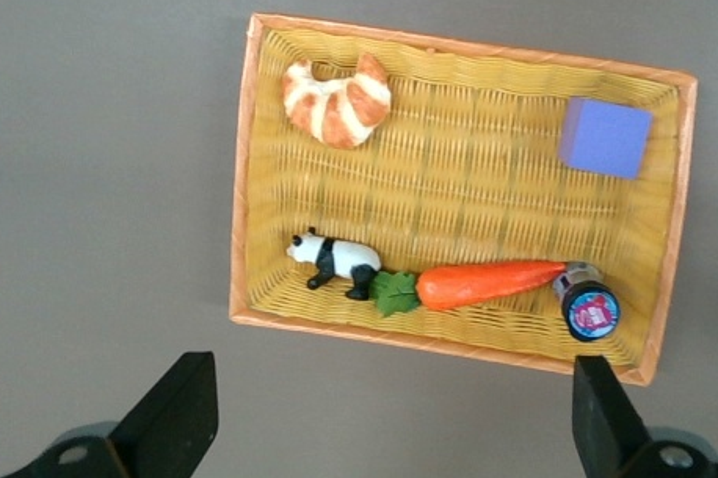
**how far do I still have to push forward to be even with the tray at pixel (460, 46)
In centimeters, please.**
37.7

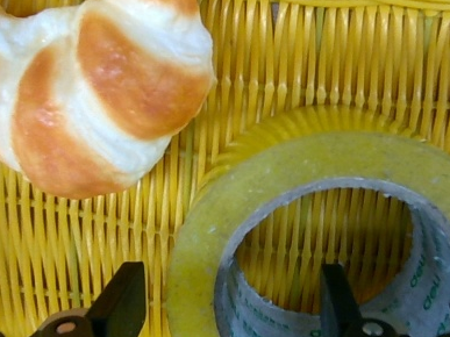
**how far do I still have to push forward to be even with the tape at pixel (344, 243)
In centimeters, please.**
2.9

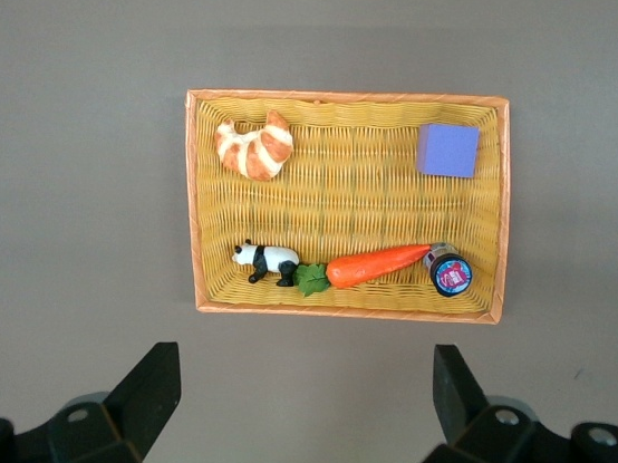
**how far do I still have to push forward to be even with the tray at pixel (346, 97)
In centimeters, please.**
37.5

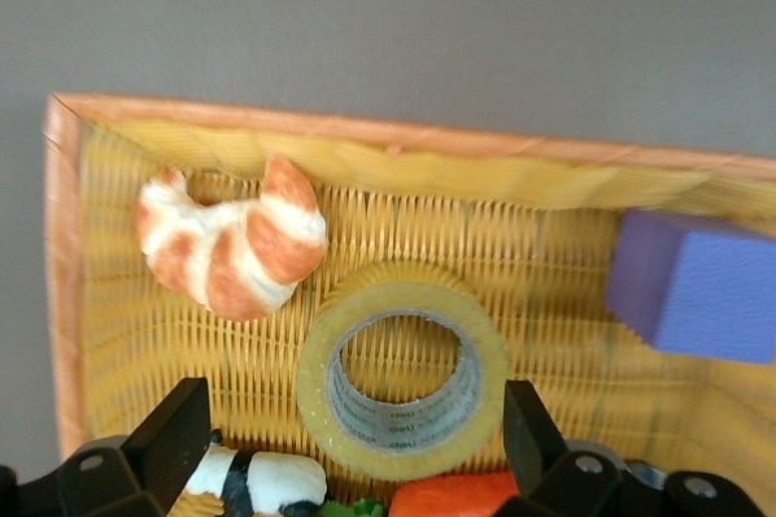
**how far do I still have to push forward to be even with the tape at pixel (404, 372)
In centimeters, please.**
14.6

